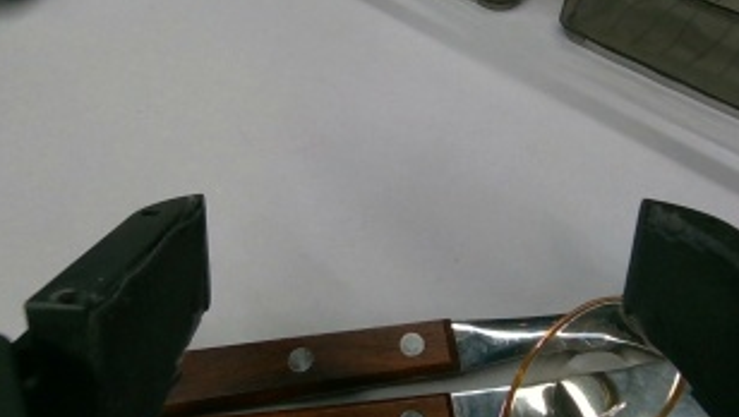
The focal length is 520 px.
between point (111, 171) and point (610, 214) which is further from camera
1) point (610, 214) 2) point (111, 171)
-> 2)
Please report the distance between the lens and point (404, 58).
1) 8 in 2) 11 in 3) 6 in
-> 1)
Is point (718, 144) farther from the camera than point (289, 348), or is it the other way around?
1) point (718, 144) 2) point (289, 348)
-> 1)
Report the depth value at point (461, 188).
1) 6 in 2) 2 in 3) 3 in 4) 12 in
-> 1)
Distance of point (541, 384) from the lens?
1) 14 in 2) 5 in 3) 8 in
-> 2)
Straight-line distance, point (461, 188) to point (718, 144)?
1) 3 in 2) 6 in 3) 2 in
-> 1)
